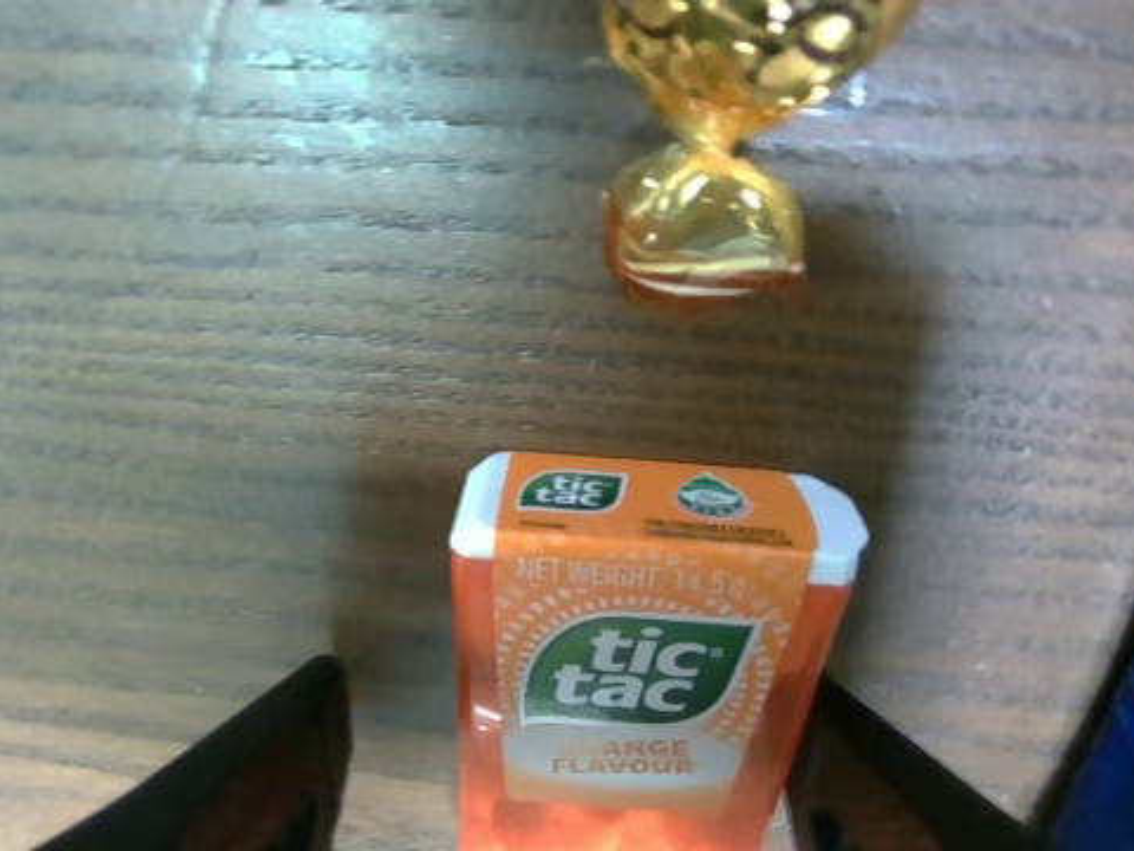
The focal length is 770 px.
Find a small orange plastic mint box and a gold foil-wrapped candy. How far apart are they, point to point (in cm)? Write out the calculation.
Small orange plastic mint box: at (655, 575), depth ~ 7.0 cm
Gold foil-wrapped candy: at (735, 60), depth ~ 5.7 cm
Gap in the image plane ~ 4.1 cm
Depth gap = 7.0 - 5.7 = 1.3 cm
Distance = sqrt(gap in the image plane**2 + depth gap**2) = sqrt(4.1**2 + 1.3**2) = 4.3 cm
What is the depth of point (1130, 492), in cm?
7.9
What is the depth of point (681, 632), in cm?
7.3
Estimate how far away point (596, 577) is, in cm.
7.0
